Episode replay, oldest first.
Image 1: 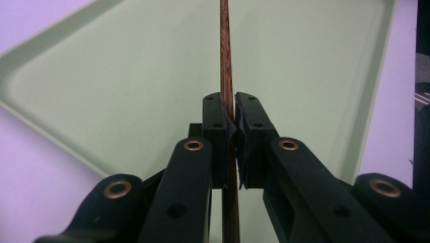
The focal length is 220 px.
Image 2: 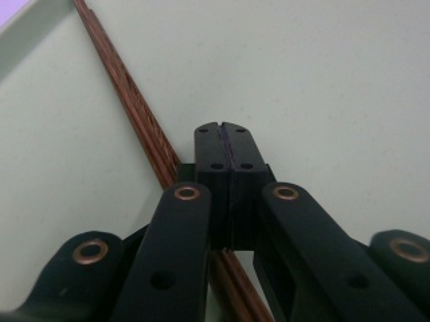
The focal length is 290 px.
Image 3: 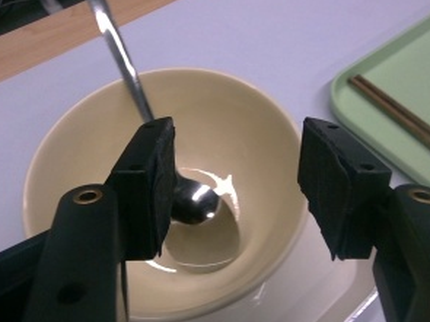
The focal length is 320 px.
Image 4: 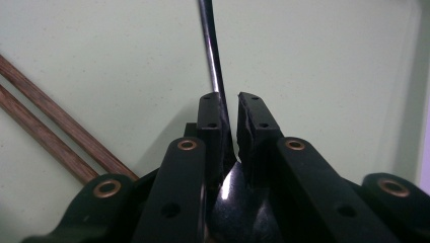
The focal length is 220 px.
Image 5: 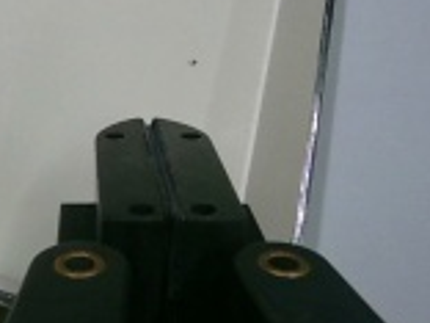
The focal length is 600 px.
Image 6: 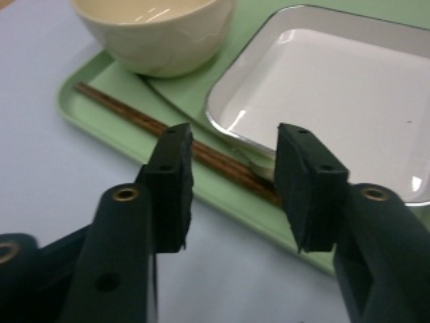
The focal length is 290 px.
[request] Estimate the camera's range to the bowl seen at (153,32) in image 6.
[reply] About 7.3in
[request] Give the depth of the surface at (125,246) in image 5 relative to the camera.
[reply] About 3.3in
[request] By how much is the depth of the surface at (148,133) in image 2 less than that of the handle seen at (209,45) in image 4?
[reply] 0.8in
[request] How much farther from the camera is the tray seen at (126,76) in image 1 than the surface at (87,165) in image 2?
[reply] 2.9in
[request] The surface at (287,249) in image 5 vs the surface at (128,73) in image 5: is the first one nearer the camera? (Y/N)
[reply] Y
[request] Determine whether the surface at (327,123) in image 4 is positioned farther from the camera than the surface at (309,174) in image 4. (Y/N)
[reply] Y
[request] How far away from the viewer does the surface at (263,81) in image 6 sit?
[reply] About 9.2in
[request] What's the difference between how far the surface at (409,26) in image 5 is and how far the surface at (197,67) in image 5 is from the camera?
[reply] About 1.2in
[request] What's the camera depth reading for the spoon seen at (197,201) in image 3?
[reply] About 6.3in
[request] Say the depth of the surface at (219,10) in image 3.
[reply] About 12.5in
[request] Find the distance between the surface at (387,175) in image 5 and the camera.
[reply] About 6.2in
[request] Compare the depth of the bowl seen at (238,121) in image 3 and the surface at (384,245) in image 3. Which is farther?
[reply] The bowl seen at (238,121) in image 3
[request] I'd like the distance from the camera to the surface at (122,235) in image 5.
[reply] About 3.3in
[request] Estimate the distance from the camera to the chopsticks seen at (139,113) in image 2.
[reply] About 4.8in
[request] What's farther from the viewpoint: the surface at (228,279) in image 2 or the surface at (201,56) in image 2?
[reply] The surface at (201,56) in image 2
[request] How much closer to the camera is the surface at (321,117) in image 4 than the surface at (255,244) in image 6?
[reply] 1.0in
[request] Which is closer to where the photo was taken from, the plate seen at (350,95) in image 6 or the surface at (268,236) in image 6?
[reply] The surface at (268,236) in image 6
